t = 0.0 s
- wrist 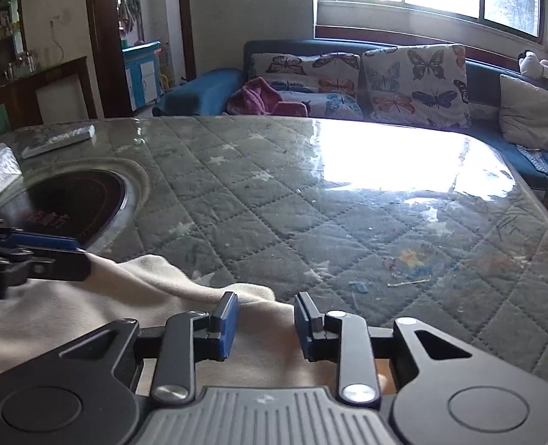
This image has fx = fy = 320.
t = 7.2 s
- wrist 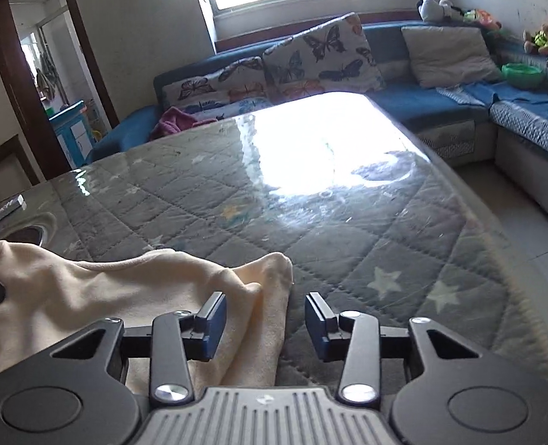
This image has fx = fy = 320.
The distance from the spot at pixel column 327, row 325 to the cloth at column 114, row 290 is 0.154 m.
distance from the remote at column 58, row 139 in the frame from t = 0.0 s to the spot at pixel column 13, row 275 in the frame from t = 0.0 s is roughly 0.510 m
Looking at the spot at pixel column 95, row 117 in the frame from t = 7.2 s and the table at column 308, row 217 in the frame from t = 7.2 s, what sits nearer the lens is the table at column 308, row 217 in the frame from t = 7.2 s.
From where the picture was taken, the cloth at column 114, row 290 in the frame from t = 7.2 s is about 0.189 m away.
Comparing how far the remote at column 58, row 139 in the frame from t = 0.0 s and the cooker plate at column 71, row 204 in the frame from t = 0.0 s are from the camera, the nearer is the cooker plate.
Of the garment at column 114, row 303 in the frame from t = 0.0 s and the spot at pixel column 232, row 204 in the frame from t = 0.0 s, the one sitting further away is the spot at pixel column 232, row 204 in the frame from t = 0.0 s.
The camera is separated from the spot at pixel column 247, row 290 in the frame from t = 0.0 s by 0.211 m.
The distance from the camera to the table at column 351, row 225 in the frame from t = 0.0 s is 0.280 m.
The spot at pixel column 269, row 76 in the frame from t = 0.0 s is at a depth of 1.621 m.
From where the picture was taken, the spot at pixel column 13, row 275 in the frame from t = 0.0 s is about 0.117 m away.
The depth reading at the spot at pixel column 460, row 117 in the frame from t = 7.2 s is 1.239 m.
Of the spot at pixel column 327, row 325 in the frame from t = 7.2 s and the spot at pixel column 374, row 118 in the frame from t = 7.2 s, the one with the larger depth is the spot at pixel column 374, row 118 in the frame from t = 7.2 s.
